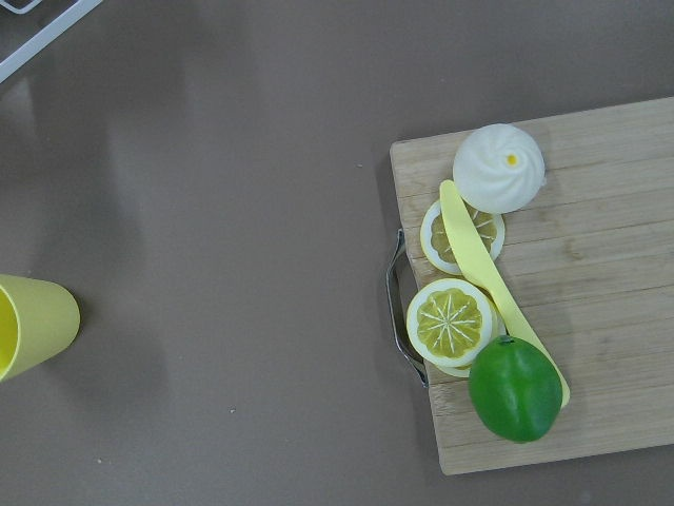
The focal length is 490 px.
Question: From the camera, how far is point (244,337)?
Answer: 363 millimeters.

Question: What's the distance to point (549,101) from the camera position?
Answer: It's roughly 360 millimeters from the lens.

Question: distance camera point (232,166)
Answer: It's roughly 370 millimeters from the lens.

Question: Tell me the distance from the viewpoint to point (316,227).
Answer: The camera is 365 millimeters from point (316,227).

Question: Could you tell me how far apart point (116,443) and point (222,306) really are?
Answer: I'd say 130 millimeters.

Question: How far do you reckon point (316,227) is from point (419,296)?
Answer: It's about 94 millimeters.

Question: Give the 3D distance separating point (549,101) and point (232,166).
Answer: I'd say 240 millimeters.

